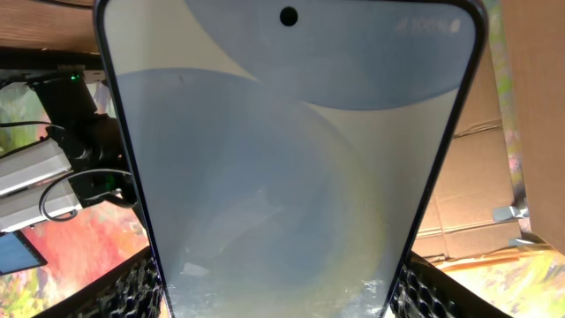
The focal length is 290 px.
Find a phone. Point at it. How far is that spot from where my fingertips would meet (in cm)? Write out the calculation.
Where the fingertips would meet: at (280, 261), depth ≈ 9.5 cm
Phone: at (289, 98), depth ≈ 6.2 cm
Forward = object depth - fingertip depth = 6.2 - 9.5 = -3.3 cm
Right of the fingertips ≈ 0.2 cm
Down from the fingertips ≈ -4.7 cm
Straight-line distance = √(forward² + right² + down²) = √((-3.3)² + 0.2² + (-4.7)²) = 5.7 cm
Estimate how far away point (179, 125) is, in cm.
6.6
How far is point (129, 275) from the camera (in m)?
0.072
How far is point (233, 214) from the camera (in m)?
0.076
